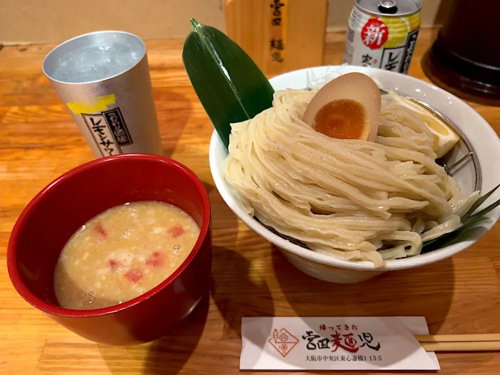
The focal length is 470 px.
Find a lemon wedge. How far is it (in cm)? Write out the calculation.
Pixel: (434, 126)
Endpoints: (393, 96), (452, 147)
Size in the image = sqrt((452 - 393)^2 + (147 - 96)^2) = 78 px
Physical size: about 5.4 cm
Depth = focal length * physical size / size in the image = 470 * 5.4 / 78 = 32.5 cm
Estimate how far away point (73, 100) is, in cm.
33.3
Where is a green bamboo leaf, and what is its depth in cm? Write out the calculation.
Pixel: (224, 78)
Endpoints: (191, 18), (248, 118)
Size in the image = sqrt((248 - 191)^2 + (118 - 18)^2) = 115 px
Physical size: about 8.2 cm
Depth = focal length * physical size / size in the image = 470 * 8.2 / 115 = 33.5 cm
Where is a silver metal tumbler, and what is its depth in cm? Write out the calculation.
Pixel: (109, 97)
Endpoints: (72, 38), (143, 152)
Size in the image = sqrt((143 - 72)^2 + (152 - 38)^2) = 134 px
Physical size: about 10.1 cm
Depth = focal length * physical size / size in the image = 470 * 10.1 / 134 = 35.4 cm
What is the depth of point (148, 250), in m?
0.295
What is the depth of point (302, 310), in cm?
30.0
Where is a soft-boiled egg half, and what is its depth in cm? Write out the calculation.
Pixel: (346, 108)
Endpoints: (302, 120), (380, 99)
Size in the image = sqrt((380 - 302)^2 + (120 - 99)^2) = 81 px
Physical size: about 5.1 cm
Depth = focal length * physical size / size in the image = 470 * 5.1 / 81 = 29.6 cm
